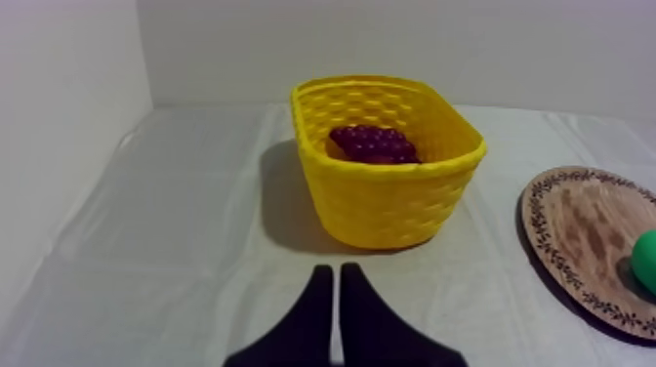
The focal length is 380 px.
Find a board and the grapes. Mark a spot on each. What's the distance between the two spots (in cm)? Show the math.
Board: pixel (586, 244), depth ≈ 38.4 cm
Grapes: pixel (373, 144), depth ≈ 49.1 cm
Difference across the image ≈ 28.9 cm
Depth difference = 49.1 − 38.4 = 10.7 cm
Total distance = √(difference across the image² + depth difference²) = √(28.9² + 10.7²) = 30.8 cm
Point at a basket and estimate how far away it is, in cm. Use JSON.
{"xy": [390, 200], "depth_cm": 34.9}
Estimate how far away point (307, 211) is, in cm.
44.9
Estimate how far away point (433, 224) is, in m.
0.39
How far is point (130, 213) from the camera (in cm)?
46.0
